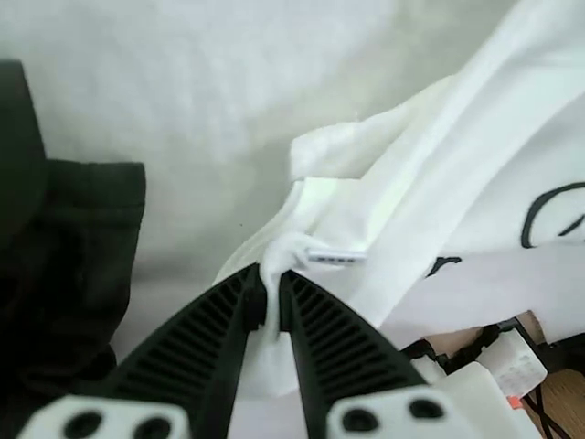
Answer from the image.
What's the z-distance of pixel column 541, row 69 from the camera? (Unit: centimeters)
12.7 centimeters
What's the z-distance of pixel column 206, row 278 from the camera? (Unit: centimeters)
15.6 centimeters
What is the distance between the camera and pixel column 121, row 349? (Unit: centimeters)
16.9 centimeters
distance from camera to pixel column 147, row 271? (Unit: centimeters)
14.7 centimeters
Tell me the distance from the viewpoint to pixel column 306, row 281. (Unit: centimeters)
12.4 centimeters
